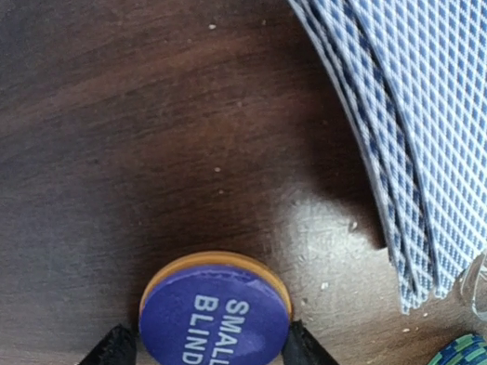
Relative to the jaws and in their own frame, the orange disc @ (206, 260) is one millimetre to the left, thirty millimetres up and six millimetres forward.
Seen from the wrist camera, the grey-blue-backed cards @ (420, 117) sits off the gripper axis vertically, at seventy-seven millimetres up.
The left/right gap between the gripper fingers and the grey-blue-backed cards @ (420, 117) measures thirty-nine millimetres to the right.
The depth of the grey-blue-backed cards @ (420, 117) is forty-eight millimetres.
